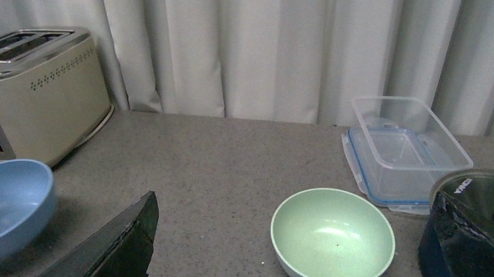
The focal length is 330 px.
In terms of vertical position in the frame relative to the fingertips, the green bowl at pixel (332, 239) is further down.
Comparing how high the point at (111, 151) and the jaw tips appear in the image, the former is higher.
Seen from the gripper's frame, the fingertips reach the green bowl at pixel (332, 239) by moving 8 cm to the right, 26 cm down and 21 cm forward.
